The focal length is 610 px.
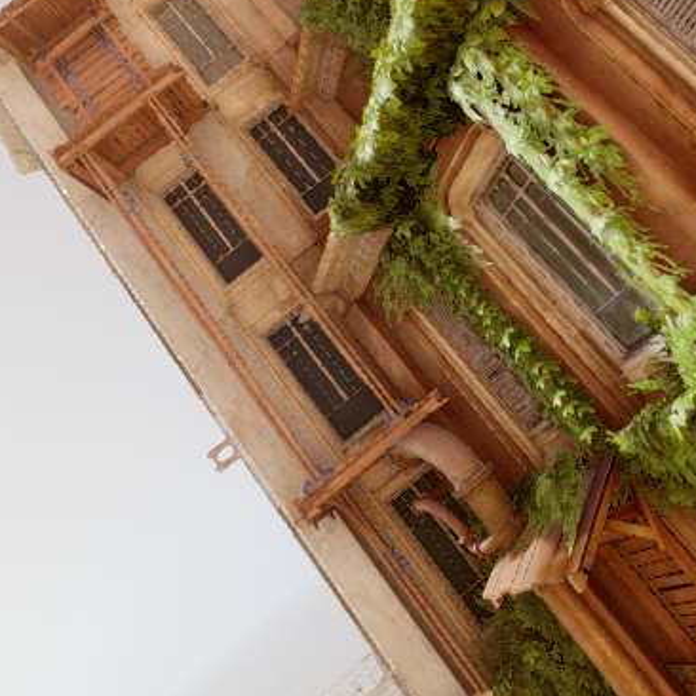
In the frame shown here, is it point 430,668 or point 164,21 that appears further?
point 164,21

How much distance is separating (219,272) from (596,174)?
8.73 metres

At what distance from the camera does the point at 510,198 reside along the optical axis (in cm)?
710

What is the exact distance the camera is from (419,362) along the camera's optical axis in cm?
969

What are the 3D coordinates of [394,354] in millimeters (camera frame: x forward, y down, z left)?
(9735, 81, -771)

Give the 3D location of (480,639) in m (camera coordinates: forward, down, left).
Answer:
(10.28, 4.79, -2.22)

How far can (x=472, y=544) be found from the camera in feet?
27.5

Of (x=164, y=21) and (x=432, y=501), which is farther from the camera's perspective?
(x=164, y=21)

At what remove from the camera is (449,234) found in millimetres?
7563

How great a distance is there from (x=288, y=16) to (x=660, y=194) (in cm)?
1036

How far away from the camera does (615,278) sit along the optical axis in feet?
21.2

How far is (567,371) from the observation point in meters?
7.13

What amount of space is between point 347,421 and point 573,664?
5264mm

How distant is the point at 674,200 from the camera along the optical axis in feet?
15.4

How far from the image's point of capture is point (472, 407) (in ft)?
29.9

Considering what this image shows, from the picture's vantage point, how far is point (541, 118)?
5.19m

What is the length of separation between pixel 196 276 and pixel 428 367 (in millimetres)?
5140

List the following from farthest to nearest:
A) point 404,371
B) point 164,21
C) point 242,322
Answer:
point 164,21 → point 242,322 → point 404,371

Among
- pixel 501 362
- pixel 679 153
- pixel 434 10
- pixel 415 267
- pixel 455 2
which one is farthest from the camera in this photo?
pixel 415 267

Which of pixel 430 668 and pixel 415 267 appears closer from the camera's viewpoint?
pixel 415 267

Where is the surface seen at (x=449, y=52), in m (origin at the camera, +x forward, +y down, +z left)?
(5.63, -2.86, -0.99)

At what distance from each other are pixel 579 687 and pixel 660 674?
184 cm

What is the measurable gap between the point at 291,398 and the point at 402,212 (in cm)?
465
